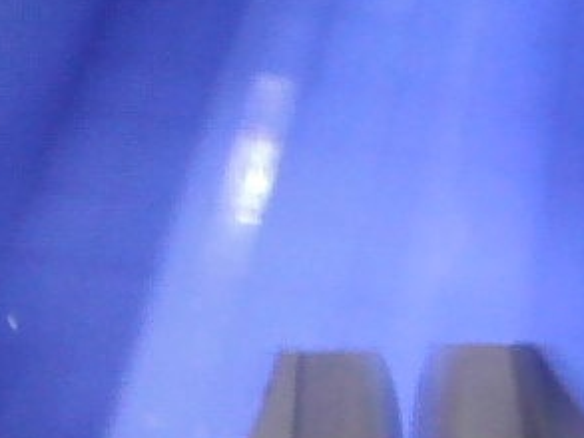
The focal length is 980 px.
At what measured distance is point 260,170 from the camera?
14.72 inches

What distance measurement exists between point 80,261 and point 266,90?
0.315 ft

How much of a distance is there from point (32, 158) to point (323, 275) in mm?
110

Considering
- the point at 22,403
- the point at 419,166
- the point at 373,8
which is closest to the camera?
the point at 22,403

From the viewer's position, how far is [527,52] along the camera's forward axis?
387 mm

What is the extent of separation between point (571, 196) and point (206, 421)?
0.15m

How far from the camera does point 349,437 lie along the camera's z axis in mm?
93

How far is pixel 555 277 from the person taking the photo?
0.34m

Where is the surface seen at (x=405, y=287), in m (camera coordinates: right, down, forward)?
(0.039, 0.024, 0.343)

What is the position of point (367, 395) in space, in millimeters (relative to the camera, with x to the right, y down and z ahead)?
(8, 17, 99)

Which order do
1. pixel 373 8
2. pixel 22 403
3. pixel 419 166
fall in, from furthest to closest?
pixel 373 8
pixel 419 166
pixel 22 403

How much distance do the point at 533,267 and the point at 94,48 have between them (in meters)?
0.19

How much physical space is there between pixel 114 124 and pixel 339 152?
0.290ft

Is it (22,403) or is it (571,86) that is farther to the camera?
(571,86)

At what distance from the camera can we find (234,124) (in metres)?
0.39

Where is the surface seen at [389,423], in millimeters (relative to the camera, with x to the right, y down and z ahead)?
(9, 20, 96)

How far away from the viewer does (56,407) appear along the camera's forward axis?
1.099 feet

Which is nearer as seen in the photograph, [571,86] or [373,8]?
[571,86]

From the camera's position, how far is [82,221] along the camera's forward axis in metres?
0.37

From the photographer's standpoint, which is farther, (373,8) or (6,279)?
(373,8)

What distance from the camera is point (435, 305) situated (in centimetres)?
33.7

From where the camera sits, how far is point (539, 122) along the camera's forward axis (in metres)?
0.37

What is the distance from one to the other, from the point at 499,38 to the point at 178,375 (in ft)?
0.60
